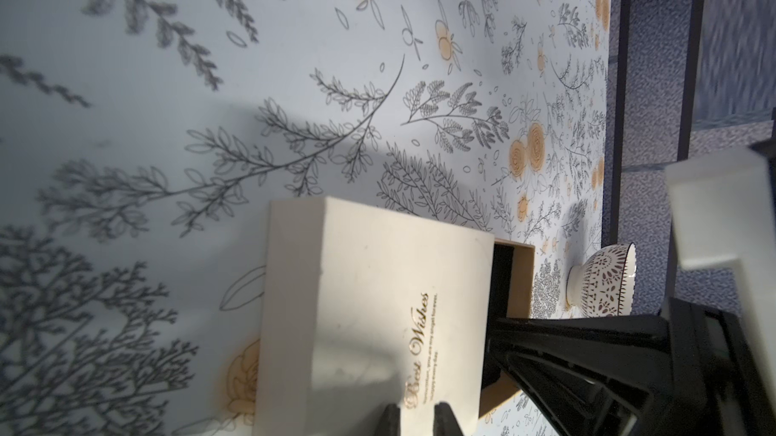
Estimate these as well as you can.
Along the tool axis, the box at pixel (379, 282) sits beyond the tool tip by one centimetre.
With respect to the gripper tips, the lateral displacement of the box at pixel (379, 282) is one centimetre to the left.
In the end effector's frame, the box at pixel (379, 282)'s up/down displacement from the approach line is four centimetres up.
